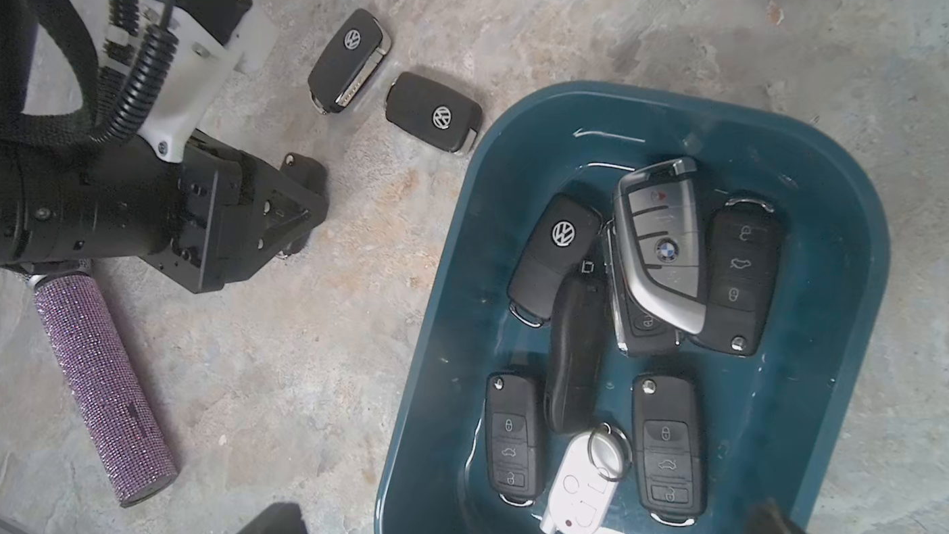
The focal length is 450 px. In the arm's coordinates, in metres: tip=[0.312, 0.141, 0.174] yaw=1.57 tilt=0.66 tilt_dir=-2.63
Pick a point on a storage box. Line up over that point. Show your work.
Storage box: pixel (873, 255)
Spot straight below the gripper: (625, 399)
Error right in the picture ≈ 0.093 m
Error up in the picture ≈ 0.060 m
Picture right, in the arm's axes = (cos(yaw), sin(yaw)) = (cos(1.57), sin(1.57)) = (0.001, 1.000)
Picture up, in the arm's axes = (-sin(yaw), cos(yaw)) = (-1.000, 0.001)
Move = error right × picture right + error up × picture up = 0.093 × (0.001, 1.000) + 0.060 × (-1.000, 0.001) = (-0.060, 0.093) m
Target = tip + move = (0.312, 0.141) + (-0.060, 0.093) = (0.252, 0.234) m
Distance to move = √((-0.060)² + 0.093²) = 0.111 m
Lined up before moving (within 0.02 m)? 0.111 ≥ 0.02, so no
